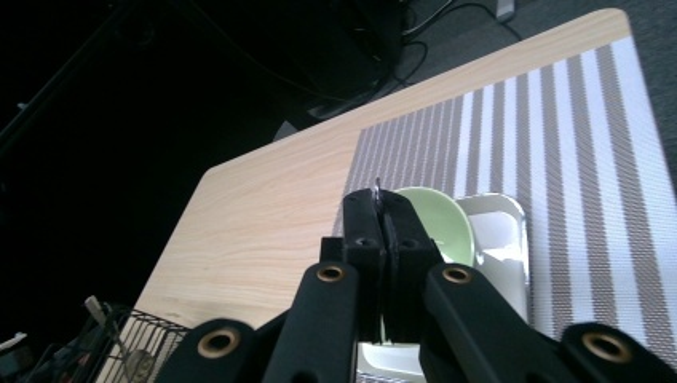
What distance is the surface at (182,201) from the camera at?
=> 1374 mm or so.
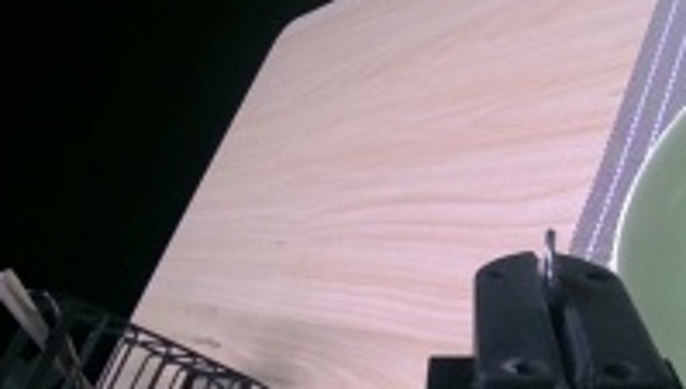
What distance is the surface at (143,218) from the camera at?
=> 1322 mm or so.
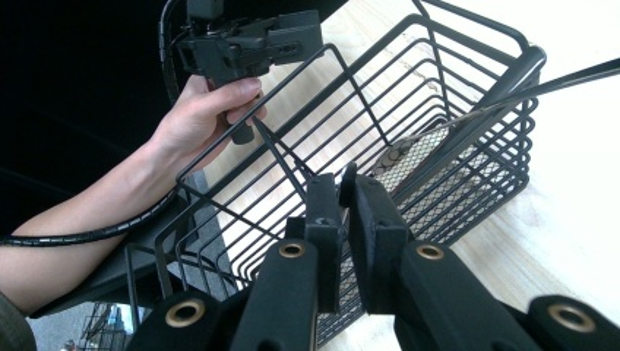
What distance is the surface at (404,167) from the camera at?
=> 270 mm or so.
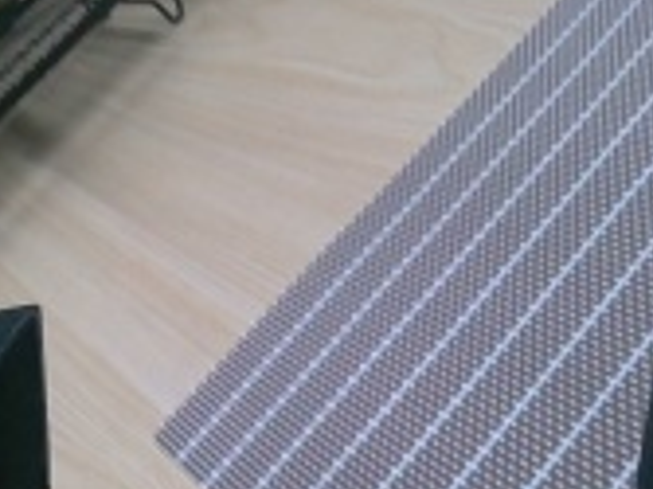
What distance is the surface at (52,385) from the camera at?
=> 247 mm or so.
